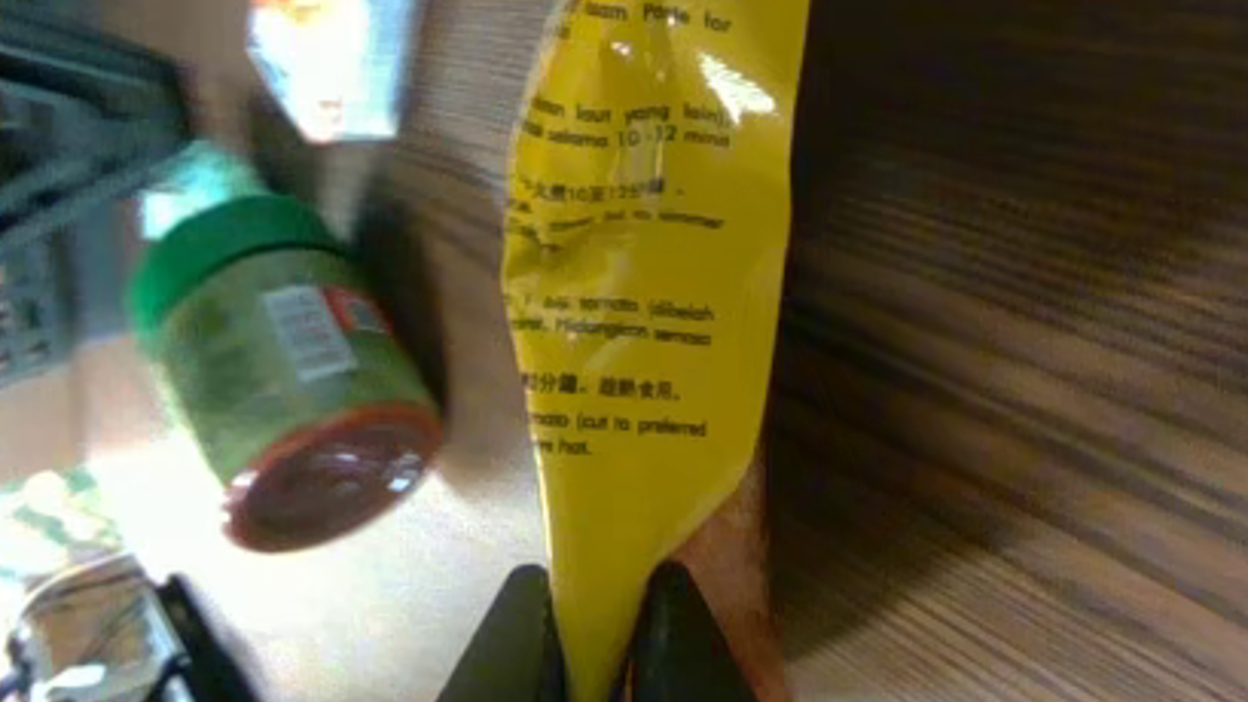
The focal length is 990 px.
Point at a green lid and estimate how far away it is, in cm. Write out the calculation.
Location: (266, 224)
Endpoints: (128, 298), (313, 211)
Span in pixels = sqrt((313 - 128)^2 + (298 - 211)^2) = 204 px
Real span ≈ 5.6 cm
Distance from the camera = focal length * real span / span in pixels = 990 * 5.6 / 204 = 27.2 cm
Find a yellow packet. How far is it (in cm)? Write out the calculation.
Location: (654, 141)
Endpoints: (509, 214), (781, 249)
Span in pixels = sqrt((781 - 509)^2 + (249 - 214)^2) = 274 px
Real span ≈ 2.4 cm
Distance from the camera = focal length * real span / span in pixels = 990 * 2.4 / 274 = 8.7 cm
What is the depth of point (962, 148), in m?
0.137
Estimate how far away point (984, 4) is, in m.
0.131
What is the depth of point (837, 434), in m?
0.164
